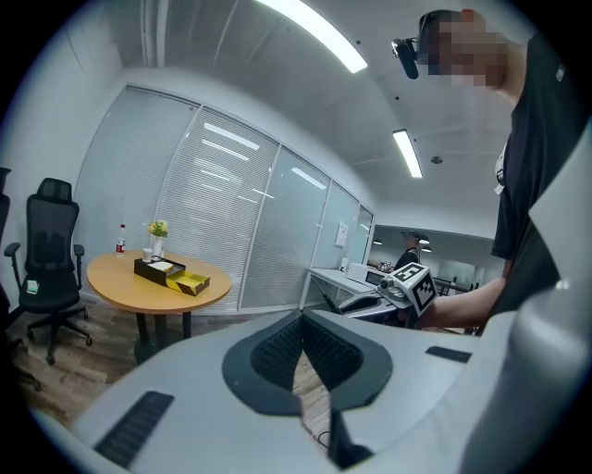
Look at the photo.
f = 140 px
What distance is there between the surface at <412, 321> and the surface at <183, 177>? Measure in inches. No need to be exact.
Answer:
72 in
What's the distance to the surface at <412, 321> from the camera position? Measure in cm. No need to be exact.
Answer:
19 cm
